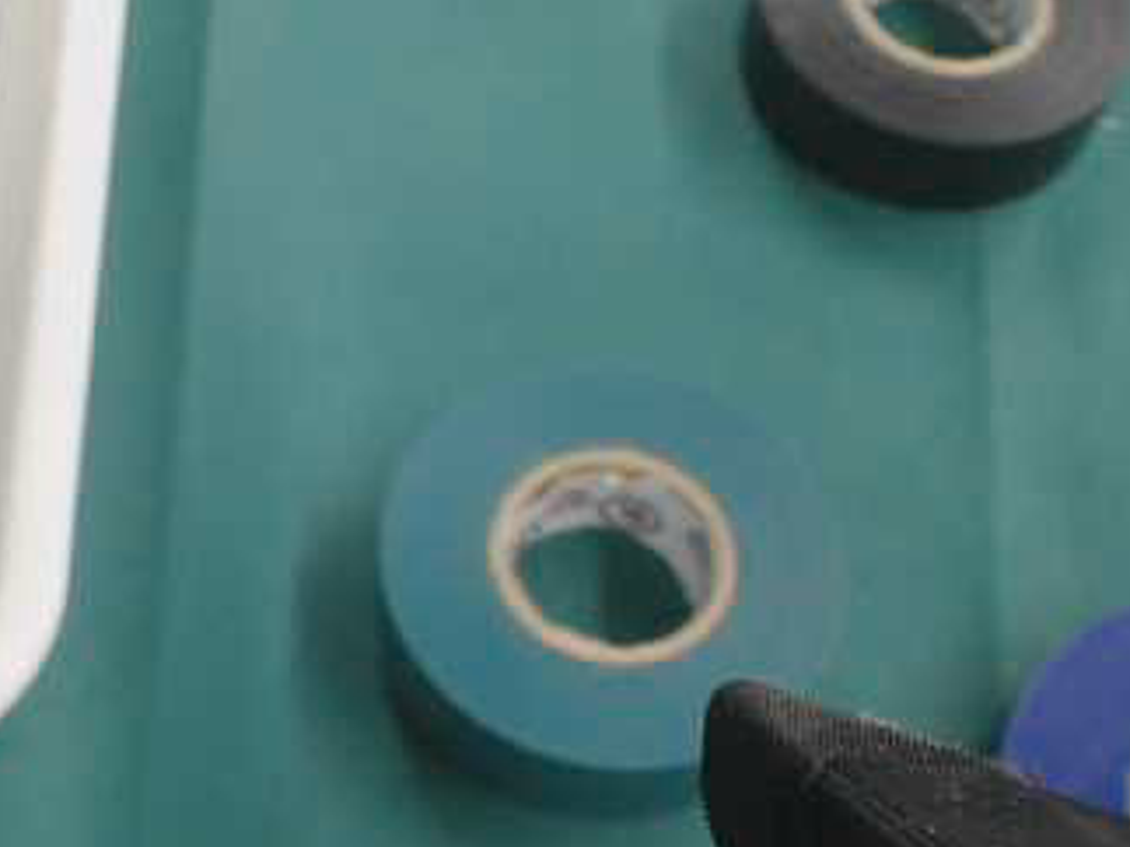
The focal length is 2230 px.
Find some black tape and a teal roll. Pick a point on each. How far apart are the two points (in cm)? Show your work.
Black tape: pixel (904, 127), depth: about 37.3 cm
Teal roll: pixel (565, 715), depth: about 32.0 cm
Difference in the image plane: about 11.6 cm
Depth difference = 37.3 - 32.0 = 5.3 cm
Total distance = sqrt(difference in the image plane^2 + depth difference^2) = sqrt(11.6^2 + 5.3^2) = 12.8 cm
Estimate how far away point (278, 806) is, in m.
0.332
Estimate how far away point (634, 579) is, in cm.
35.0
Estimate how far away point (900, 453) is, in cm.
36.4
